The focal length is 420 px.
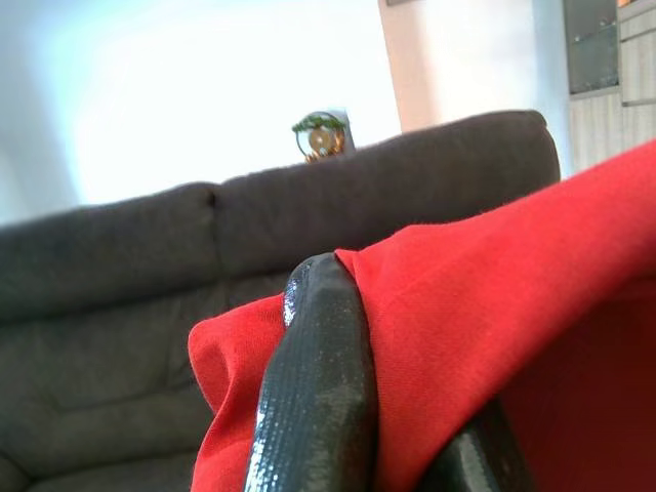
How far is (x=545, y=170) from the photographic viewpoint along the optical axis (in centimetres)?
78.5

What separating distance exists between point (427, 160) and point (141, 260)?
1.962ft

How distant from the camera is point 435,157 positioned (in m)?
0.772

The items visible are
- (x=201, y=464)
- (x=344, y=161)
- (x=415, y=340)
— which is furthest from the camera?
(x=344, y=161)

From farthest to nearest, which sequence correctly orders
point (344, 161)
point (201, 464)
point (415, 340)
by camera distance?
point (344, 161) > point (201, 464) > point (415, 340)

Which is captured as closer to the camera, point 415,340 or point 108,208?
point 415,340

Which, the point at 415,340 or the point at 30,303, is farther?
the point at 30,303

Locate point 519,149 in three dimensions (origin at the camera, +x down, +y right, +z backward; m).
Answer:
(-0.174, 0.351, -0.773)

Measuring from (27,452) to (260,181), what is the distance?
718mm

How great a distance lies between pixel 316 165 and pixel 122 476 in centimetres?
69.3

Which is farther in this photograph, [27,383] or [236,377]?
[27,383]

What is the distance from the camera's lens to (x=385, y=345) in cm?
5.8

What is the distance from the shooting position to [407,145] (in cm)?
79.2

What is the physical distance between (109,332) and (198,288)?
204mm

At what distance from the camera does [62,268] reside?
0.846 metres

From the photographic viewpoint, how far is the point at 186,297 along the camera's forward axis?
0.862 m

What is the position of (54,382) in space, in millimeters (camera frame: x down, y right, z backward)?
(288, -564, -841)

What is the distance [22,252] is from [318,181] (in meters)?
0.634

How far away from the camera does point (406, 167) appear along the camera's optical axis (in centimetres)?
77.3

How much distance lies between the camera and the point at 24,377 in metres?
0.848

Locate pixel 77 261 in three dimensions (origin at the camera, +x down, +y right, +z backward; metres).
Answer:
(0.040, -0.519, -0.844)

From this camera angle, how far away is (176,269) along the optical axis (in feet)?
2.774

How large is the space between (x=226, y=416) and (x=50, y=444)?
989 millimetres
